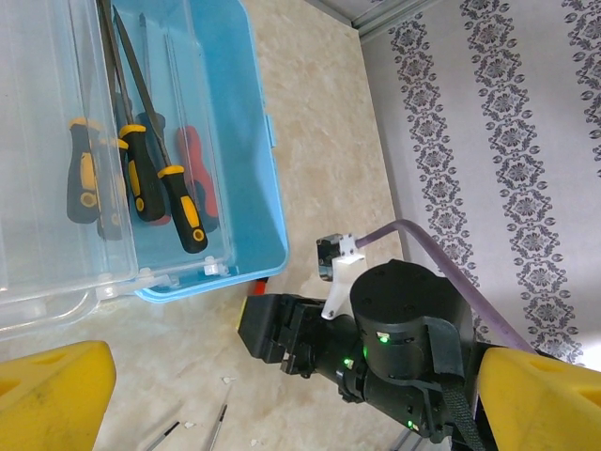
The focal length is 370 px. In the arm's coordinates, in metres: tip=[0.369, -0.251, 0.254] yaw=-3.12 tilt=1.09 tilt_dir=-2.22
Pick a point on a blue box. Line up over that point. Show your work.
Blue box: at (246, 141)
Going straight down, the gripper lands at: (18, 351)
Gap right in the picture: about 0.136 m
Gap up in the picture: about 0.197 m
Picture right, in the arm's axes = (cos(yaw), sin(yaw)) = (cos(-3.12), sin(-3.12)) = (-1.000, -0.022)
Picture up, in the arm's axes = (-sin(yaw), cos(yaw)) = (0.022, -1.000)
Move = gap right * picture right + gap up * picture up = 0.136 * (-1.000, -0.022) + 0.197 * (0.022, -1.000) = (-0.132, -0.200) m
New position = tip + move = (0.369, -0.251) + (-0.132, -0.200) = (0.237, -0.451) m
Length of the move = sqrt((-0.132)^2 + (-0.200)^2) = 0.240 m
Lined up already (within 0.02 m)? 0.240 >= 0.02, so no
